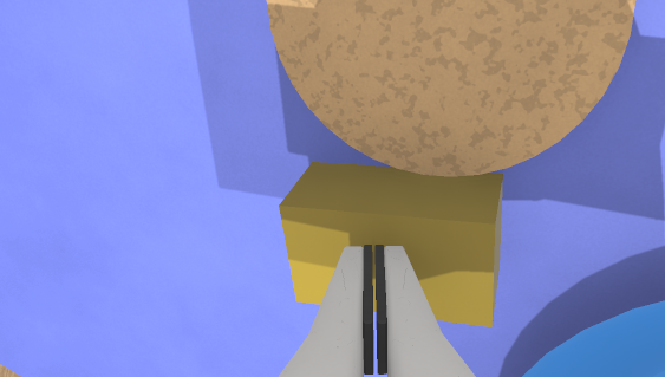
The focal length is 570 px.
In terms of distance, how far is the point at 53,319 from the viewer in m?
0.272

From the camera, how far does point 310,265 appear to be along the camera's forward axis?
0.167 metres

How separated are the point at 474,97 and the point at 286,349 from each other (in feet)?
0.435

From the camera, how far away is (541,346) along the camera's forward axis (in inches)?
7.42

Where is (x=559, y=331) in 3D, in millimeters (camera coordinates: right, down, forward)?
(74, 47, 183)

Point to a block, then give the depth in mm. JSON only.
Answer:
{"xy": [405, 218], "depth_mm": 148}

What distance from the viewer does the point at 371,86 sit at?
157mm

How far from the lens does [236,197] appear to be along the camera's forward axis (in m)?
0.199

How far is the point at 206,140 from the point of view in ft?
0.624

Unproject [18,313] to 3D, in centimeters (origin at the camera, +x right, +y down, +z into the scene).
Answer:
(-14.5, 5.8, 27.8)

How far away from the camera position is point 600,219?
158mm

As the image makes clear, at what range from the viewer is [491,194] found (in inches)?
5.99

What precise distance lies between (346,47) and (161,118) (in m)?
0.073

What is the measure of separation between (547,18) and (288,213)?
0.275ft

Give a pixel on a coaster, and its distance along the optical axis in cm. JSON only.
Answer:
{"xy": [450, 18], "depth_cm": 14.0}
